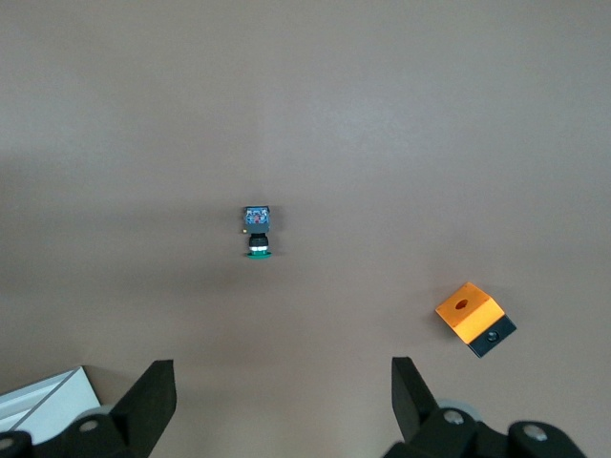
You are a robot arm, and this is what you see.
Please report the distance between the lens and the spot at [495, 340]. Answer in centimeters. 53.6 cm
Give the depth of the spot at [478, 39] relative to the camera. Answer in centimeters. 52.8 cm
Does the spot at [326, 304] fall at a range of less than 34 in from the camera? yes
